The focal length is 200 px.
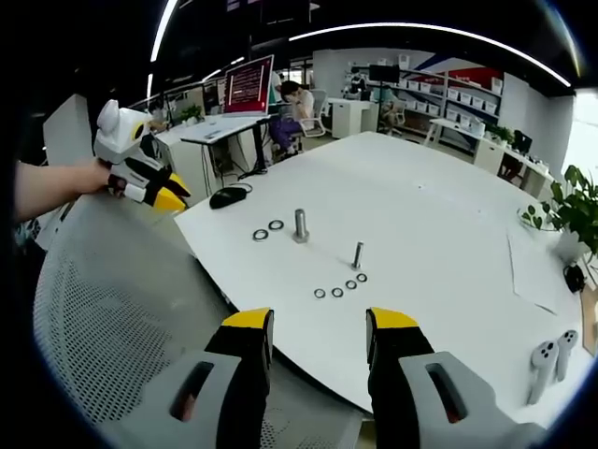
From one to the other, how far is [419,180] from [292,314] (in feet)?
1.943

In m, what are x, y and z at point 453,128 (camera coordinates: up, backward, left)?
(1.307, -1.984, -1.954)

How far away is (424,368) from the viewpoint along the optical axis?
0.047 meters

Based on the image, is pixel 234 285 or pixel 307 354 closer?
pixel 307 354

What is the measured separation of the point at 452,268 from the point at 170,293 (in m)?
0.560

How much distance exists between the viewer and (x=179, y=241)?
409mm

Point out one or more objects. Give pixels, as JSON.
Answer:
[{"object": "mesh chair", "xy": [103, 318]}]

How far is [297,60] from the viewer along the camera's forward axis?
4.498 meters

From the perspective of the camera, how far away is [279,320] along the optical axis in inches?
10.40

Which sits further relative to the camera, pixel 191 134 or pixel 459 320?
pixel 191 134

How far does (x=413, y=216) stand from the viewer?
1.467 ft

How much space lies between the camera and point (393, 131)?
3.984 metres

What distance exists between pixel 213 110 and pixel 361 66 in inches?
157.12

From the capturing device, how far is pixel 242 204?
1.681ft

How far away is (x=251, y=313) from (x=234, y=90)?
93.0 cm

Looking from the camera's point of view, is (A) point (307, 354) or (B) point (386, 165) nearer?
(A) point (307, 354)

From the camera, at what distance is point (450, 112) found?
3.409 m

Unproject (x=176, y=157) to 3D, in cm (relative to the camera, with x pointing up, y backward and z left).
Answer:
(65.9, -156.4, 137.8)
